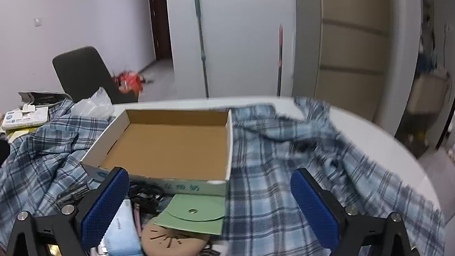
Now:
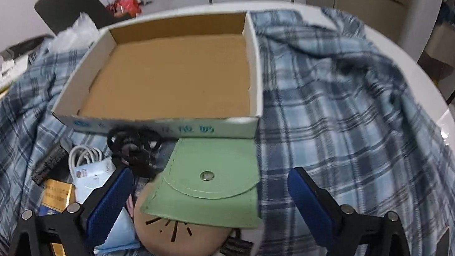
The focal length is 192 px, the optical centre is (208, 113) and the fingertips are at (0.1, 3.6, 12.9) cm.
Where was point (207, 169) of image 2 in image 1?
[193, 208]
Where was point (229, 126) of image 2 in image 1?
[209, 186]
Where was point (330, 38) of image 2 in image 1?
[290, 126]
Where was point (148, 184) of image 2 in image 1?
[153, 218]
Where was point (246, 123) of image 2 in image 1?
[220, 184]
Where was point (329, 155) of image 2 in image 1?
[279, 206]
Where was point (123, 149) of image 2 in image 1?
[137, 195]
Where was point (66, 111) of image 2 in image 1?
[90, 163]
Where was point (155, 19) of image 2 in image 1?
[162, 109]
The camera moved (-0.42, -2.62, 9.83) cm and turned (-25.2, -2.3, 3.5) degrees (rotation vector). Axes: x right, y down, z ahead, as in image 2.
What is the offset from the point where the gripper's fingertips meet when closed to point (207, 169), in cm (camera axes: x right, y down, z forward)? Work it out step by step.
In image 1: (193, 208)
Lens distortion: too large to triangulate
Depth ≈ 13.6 cm
Right of the camera ≈ 0.0 cm
Down from the camera ≈ 4.1 cm
Offset = (right, down, depth) − fingertips = (0.0, 4.1, 13.6) − (0.1, 3.6, 12.9) = (-0.1, 0.5, 0.7) cm
Would closing now pinch that exact spot? maybe
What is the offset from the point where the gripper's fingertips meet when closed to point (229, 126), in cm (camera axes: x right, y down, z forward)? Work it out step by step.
In image 1: (209, 186)
Lens distortion: too large to triangulate
Depth ≈ 15.9 cm
Right of the camera = (x − centre x) × depth / focal length = (229 − 208) × 15.9 / 192 = 1.7 cm
Down from the camera = (y − centre y) × depth / focal length = (126 − 113) × 15.9 / 192 = 1.1 cm
Offset = (right, down, depth) − fingertips = (1.7, 1.1, 15.9) − (0.1, 3.6, 12.9) = (1.6, -2.5, 3.0) cm
Would closing now pinch that exact spot? no
